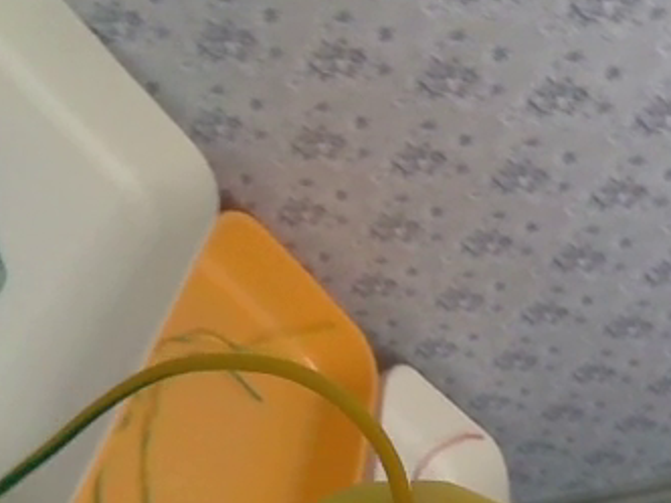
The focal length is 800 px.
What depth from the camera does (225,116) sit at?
67.2 centimetres

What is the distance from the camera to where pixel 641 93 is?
589 mm

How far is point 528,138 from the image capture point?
637 millimetres

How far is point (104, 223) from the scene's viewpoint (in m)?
0.67

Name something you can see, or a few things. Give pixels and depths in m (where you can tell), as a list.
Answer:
- yellow-green wire (184, 370)
- orange tray (269, 481): 0.726 m

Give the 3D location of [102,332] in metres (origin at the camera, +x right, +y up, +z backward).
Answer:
(-0.178, -0.061, -0.622)

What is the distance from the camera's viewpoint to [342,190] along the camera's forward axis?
712 millimetres

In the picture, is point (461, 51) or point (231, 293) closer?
point (461, 51)

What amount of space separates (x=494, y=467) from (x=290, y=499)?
1.009 ft

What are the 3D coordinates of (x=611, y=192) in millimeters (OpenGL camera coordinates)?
(237, 50, -664)

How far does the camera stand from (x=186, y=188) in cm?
68.6

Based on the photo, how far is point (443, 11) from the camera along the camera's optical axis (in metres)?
0.57

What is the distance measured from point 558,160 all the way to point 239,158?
0.28 metres

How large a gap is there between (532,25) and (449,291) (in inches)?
12.12

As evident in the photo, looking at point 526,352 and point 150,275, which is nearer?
point 150,275

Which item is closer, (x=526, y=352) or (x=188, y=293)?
(x=188, y=293)

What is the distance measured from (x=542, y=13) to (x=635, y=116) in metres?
0.12

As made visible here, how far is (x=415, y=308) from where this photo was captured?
81.8 centimetres
